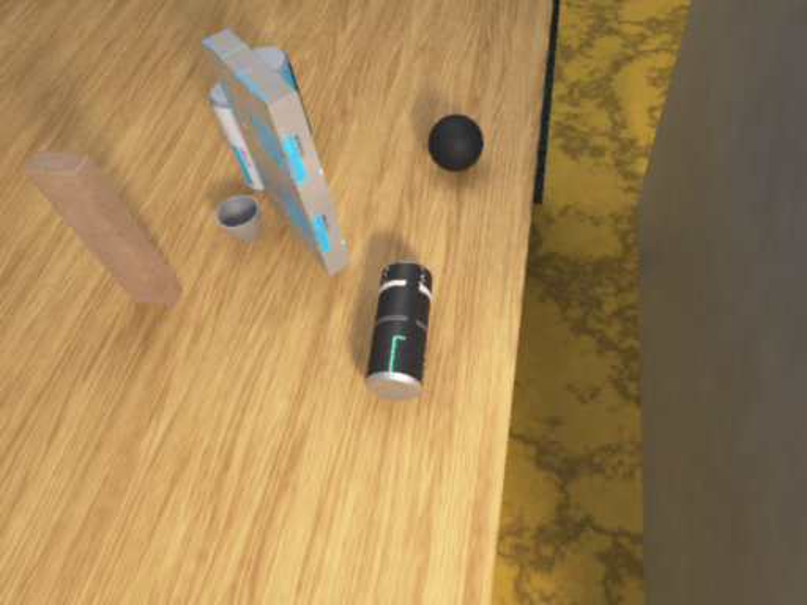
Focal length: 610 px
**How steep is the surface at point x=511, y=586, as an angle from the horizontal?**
0 degrees

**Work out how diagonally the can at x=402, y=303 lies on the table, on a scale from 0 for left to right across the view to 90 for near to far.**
84 degrees

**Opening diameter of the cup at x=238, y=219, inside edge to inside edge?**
48 millimeters

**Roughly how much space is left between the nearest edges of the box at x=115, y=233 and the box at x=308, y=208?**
140 millimeters

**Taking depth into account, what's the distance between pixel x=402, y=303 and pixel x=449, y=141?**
225 millimeters

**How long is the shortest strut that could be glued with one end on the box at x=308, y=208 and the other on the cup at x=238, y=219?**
16 millimeters

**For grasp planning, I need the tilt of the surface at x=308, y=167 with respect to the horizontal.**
90 degrees

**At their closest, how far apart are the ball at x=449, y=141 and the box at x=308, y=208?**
154 millimeters

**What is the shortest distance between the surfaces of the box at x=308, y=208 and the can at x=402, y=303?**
59 millimeters

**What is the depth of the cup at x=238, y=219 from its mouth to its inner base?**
32 millimeters

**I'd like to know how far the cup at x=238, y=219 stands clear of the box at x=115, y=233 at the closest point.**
76 millimeters

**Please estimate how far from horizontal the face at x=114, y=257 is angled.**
90 degrees

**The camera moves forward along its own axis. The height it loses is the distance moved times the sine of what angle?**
55 degrees

